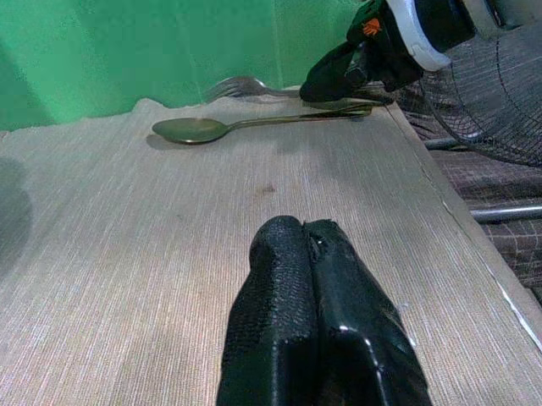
How far from the camera would you say the spot at pixel (436,360) is? Round it.
around 14 centimetres
Is the spoon at (192,130) less than 10 centimetres from the camera? Answer yes or no.
no
Compute the depth of the spot at pixel (220,291) in camera coordinates. Round it.
around 18 centimetres
